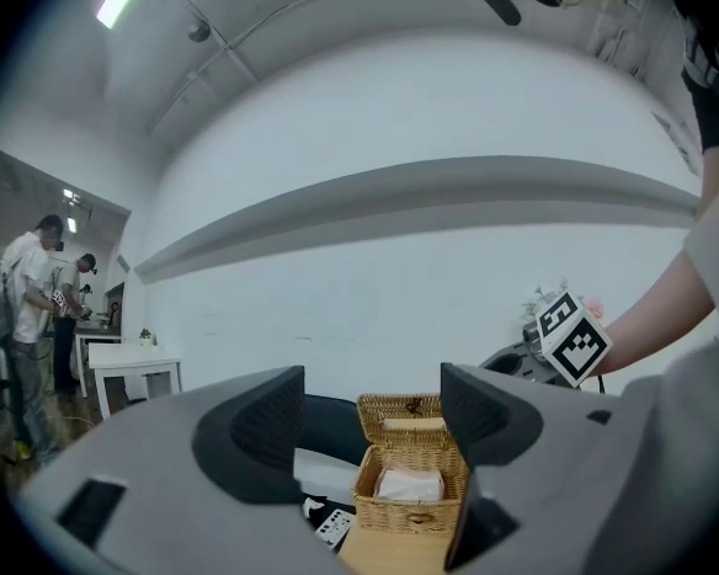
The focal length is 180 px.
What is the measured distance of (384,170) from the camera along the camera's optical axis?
1.591 ft

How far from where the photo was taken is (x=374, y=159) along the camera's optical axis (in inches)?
19.13

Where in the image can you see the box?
(405, 501)

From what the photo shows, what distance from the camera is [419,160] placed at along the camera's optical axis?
1.444 feet

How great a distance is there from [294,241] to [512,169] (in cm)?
83.6

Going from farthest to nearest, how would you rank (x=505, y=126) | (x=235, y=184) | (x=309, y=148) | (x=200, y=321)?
(x=200, y=321)
(x=235, y=184)
(x=309, y=148)
(x=505, y=126)

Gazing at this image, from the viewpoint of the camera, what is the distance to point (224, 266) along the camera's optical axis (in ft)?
2.893

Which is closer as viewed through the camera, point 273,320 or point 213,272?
point 273,320

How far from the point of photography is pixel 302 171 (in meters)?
0.570

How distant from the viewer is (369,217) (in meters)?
0.644

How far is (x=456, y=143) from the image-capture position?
0.413 meters

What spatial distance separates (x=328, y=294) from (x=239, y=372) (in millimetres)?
596

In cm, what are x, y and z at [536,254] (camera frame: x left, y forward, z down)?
(-56.9, 44.9, -10.1)

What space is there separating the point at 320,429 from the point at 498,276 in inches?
29.22

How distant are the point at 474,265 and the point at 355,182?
46.1 centimetres

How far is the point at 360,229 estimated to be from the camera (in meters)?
0.651

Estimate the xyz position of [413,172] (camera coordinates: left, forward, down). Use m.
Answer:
(-0.159, 0.489, -0.346)

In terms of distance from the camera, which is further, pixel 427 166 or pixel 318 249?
pixel 318 249
